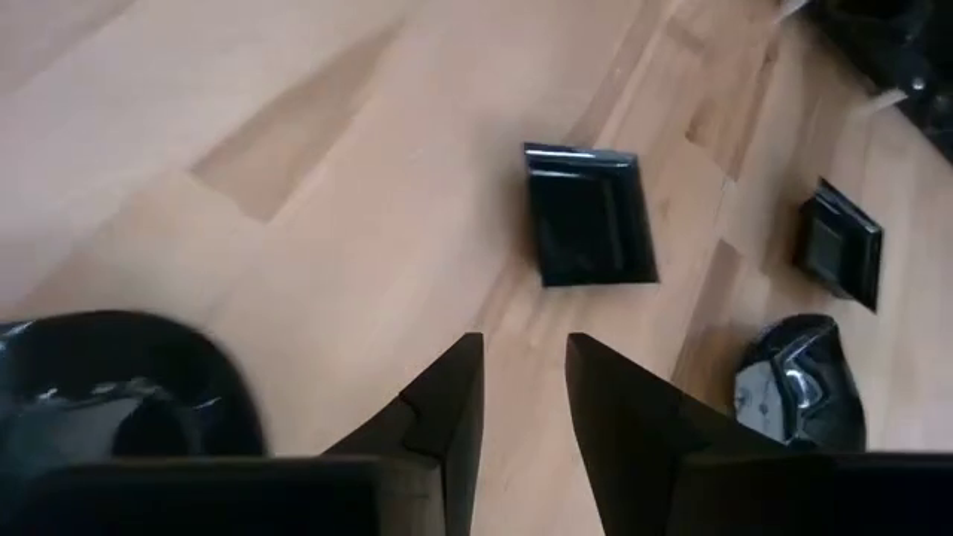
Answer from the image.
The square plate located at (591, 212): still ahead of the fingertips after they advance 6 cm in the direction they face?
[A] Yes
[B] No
A
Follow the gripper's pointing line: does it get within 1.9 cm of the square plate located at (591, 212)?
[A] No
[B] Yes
A
